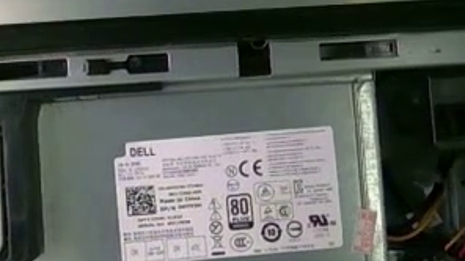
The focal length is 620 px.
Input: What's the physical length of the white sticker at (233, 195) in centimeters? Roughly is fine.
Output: 8 centimeters
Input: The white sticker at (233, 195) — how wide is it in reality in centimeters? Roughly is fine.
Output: 4 centimeters
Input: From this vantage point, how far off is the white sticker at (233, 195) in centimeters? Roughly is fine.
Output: 22 centimeters
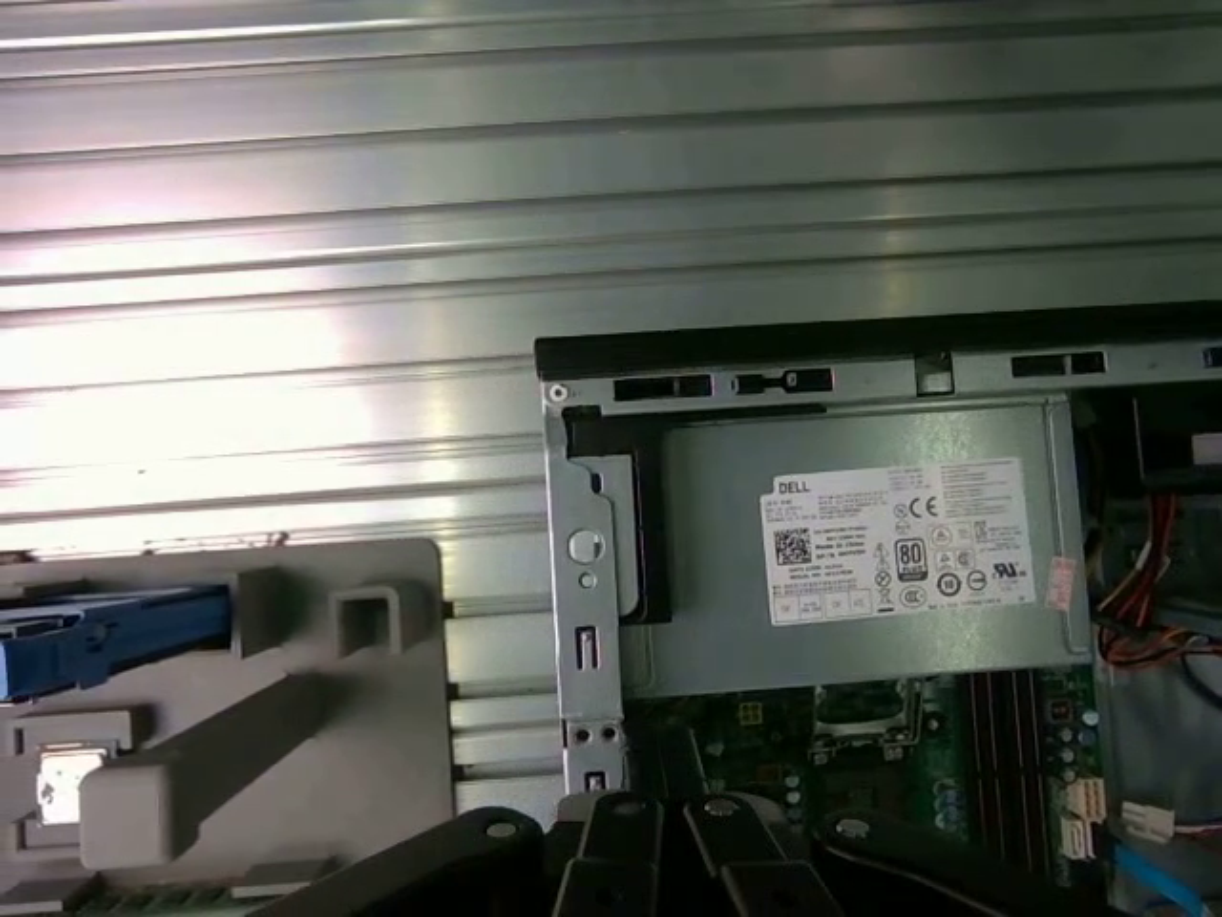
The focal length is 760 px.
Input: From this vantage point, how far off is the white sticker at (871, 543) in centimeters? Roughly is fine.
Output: 22 centimeters
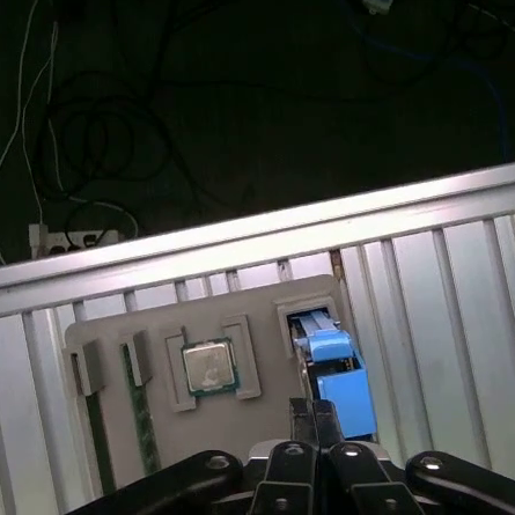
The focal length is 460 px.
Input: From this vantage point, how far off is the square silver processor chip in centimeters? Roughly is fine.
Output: 32 centimeters
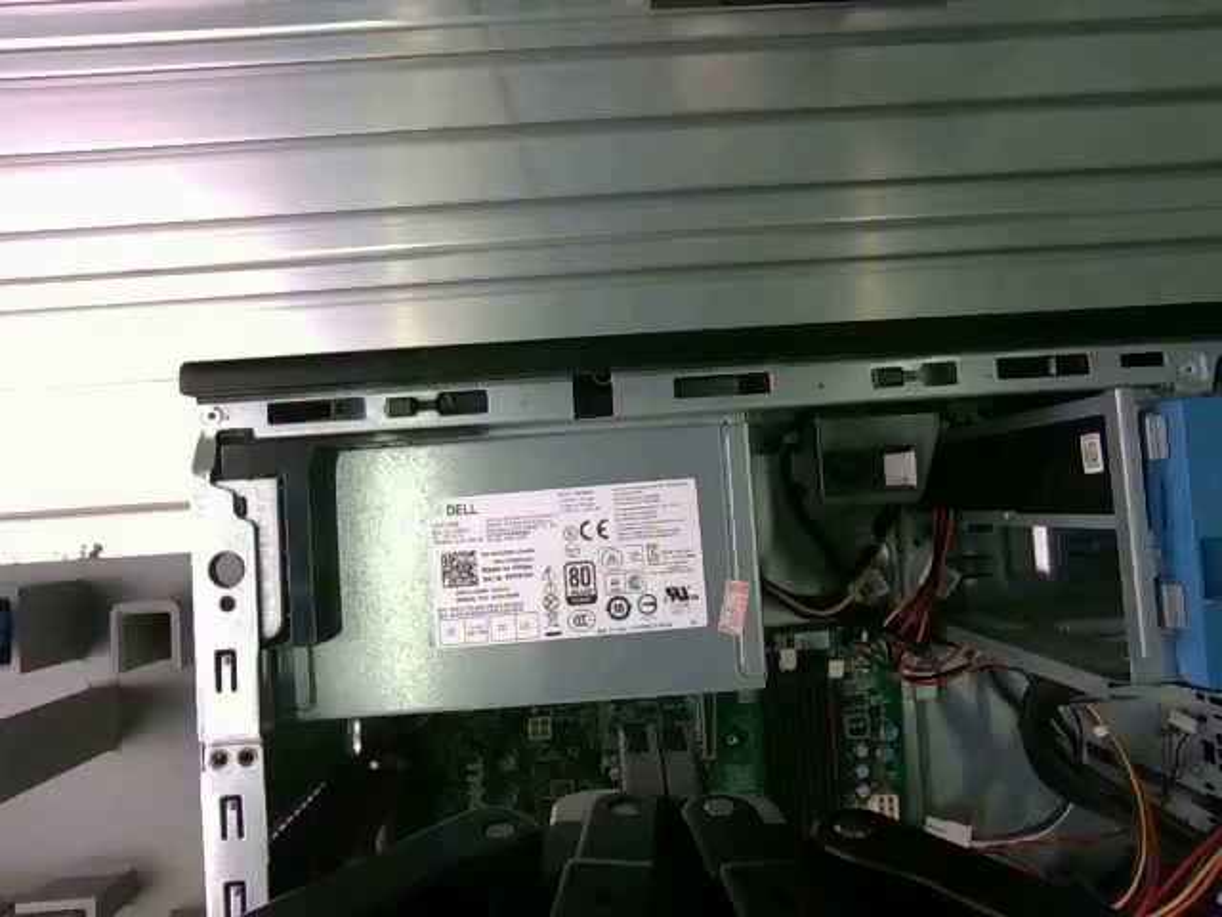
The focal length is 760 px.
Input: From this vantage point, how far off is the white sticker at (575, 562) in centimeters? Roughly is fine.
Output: 22 centimeters
